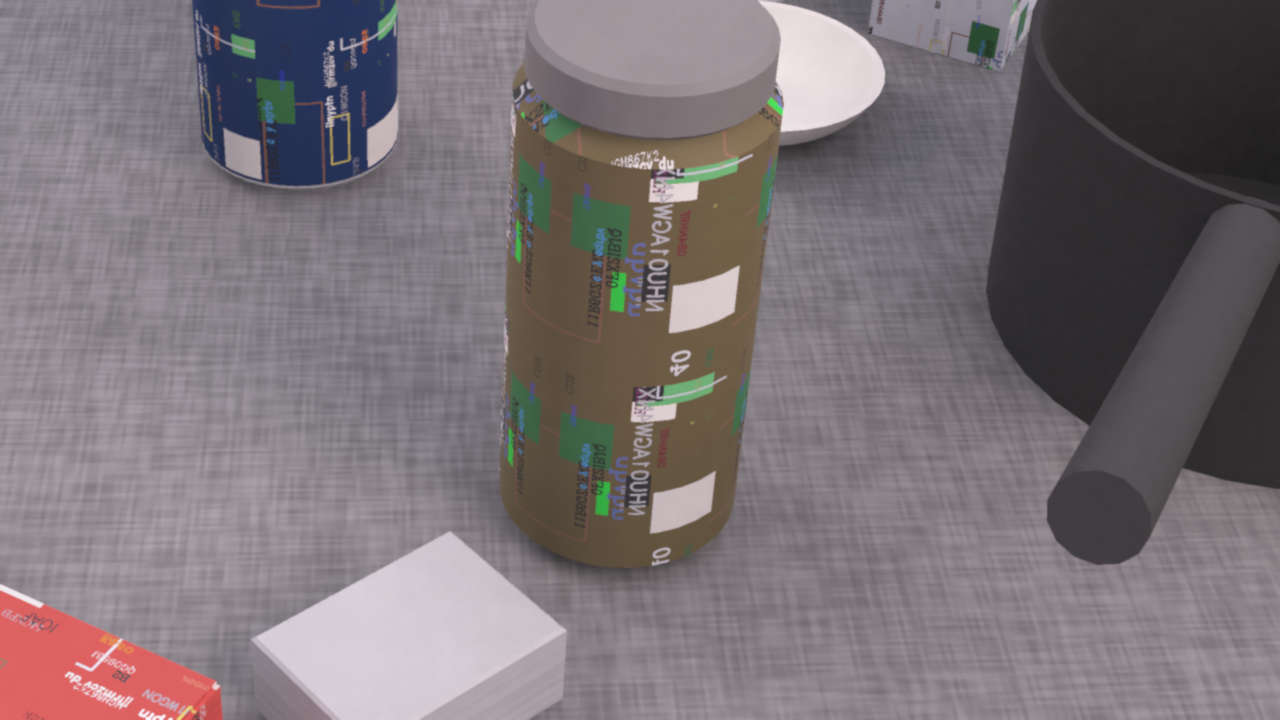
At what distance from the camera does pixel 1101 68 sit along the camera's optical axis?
0.716 metres

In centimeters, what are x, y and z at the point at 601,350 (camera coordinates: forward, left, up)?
(53.4, 1.0, 0.2)

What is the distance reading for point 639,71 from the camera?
49.5 centimetres

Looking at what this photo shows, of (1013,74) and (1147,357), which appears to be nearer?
(1147,357)

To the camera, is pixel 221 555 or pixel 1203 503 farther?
pixel 1203 503

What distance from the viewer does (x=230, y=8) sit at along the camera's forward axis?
675mm

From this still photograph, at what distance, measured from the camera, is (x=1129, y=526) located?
1.449 feet

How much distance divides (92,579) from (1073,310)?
0.289m

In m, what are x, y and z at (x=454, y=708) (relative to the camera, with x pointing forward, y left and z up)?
(0.515, 0.044, -0.083)

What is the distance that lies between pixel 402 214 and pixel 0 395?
0.148 metres

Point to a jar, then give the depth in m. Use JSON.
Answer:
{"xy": [634, 270], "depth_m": 0.518}

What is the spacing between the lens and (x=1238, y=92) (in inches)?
28.99

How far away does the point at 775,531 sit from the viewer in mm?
604

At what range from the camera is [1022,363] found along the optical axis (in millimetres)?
667

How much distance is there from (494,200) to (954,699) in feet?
0.826

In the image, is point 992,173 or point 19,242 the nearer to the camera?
point 19,242

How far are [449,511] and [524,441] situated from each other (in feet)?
0.147

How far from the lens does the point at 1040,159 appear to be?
0.632 metres
